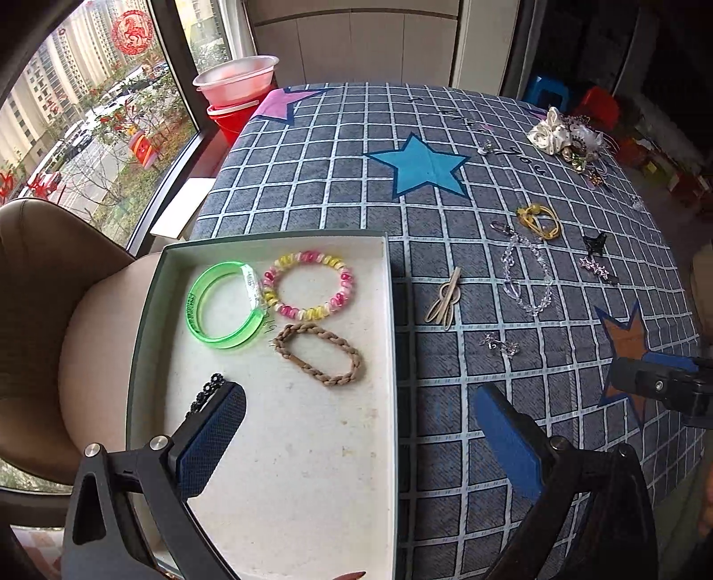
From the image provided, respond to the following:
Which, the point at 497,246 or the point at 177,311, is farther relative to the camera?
the point at 497,246

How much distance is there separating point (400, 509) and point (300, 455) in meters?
0.083

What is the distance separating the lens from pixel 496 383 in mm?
190

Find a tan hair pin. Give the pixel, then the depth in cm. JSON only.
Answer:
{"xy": [444, 297], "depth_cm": 22.1}

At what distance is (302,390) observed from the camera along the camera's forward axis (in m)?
0.190

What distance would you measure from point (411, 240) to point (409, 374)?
0.120 m

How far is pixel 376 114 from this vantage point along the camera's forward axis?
1.132 ft

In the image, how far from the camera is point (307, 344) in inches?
8.02

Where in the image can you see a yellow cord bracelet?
(539, 221)

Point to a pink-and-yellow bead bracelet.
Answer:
(308,286)

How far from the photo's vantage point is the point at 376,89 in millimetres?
395

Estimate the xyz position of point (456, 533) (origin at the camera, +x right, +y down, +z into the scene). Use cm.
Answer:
(7.2, 17.0, 14.4)

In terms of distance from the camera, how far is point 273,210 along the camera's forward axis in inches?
10.47

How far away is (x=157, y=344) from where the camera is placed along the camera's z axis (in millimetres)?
197

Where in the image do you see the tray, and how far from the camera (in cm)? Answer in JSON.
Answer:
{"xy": [388, 339], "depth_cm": 18.5}

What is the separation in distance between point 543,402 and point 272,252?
0.866 ft

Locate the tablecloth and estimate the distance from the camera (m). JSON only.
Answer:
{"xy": [446, 214], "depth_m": 0.258}

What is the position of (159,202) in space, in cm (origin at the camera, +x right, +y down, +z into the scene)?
(-80.1, -41.0, 82.9)

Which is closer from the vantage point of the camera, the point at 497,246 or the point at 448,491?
the point at 448,491

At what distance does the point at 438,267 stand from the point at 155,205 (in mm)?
1125

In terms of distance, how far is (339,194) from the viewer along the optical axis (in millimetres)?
272

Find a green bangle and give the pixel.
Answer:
(223, 306)

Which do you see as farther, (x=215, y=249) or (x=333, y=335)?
(x=215, y=249)
